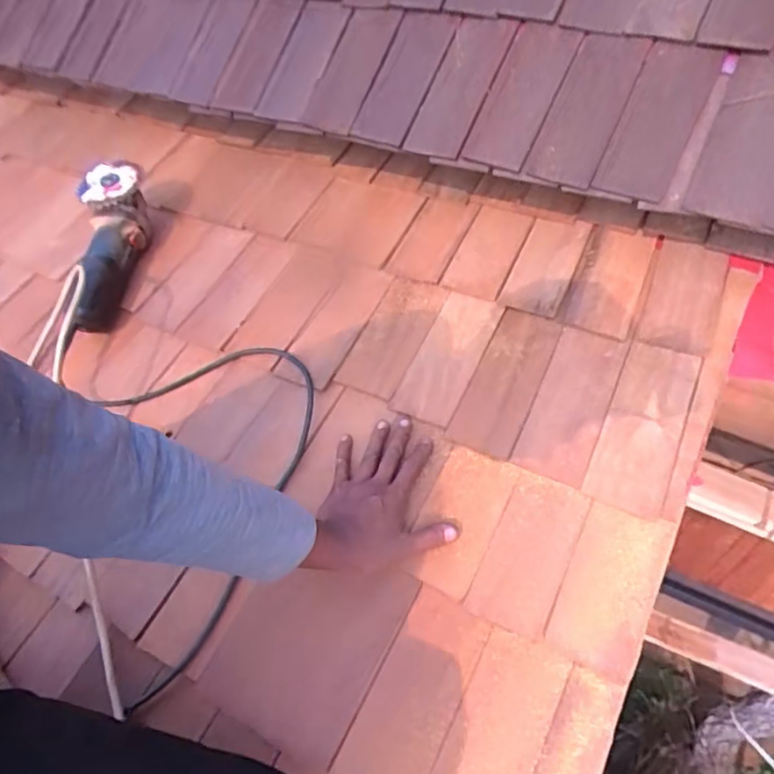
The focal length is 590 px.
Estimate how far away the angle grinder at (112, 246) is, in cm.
82.3
